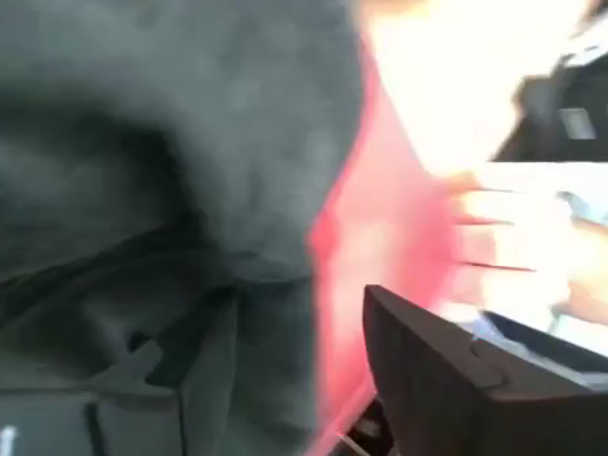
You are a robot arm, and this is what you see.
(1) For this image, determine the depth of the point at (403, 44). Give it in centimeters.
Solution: approx. 25.8 centimeters
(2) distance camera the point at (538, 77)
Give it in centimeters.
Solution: approx. 34.7 centimeters
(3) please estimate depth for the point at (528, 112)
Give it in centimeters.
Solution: approx. 33.4 centimeters
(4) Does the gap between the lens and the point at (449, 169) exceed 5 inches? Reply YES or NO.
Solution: YES
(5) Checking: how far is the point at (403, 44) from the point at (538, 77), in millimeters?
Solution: approx. 150 millimeters
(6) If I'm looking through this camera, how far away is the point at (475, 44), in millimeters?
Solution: approx. 299 millimeters
